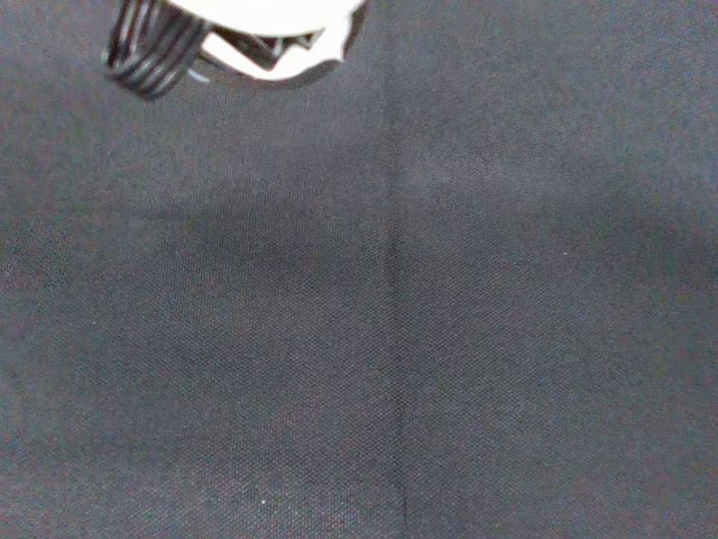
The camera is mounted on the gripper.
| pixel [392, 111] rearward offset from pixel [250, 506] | 50 mm |
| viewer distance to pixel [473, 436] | 167 mm |
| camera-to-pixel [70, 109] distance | 193 mm |
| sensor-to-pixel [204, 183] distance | 188 mm |
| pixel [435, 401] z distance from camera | 169 mm |
